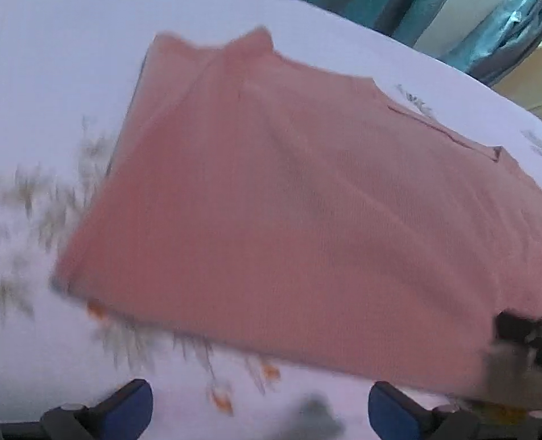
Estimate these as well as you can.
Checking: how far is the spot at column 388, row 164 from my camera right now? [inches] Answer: 11.4
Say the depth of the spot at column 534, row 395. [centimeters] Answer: 20.6
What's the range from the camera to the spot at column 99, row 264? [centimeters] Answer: 16.3
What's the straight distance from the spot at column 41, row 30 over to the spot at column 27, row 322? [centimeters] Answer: 24.6
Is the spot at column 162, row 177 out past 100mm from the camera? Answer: yep
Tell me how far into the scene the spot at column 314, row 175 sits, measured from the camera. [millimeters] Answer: 248
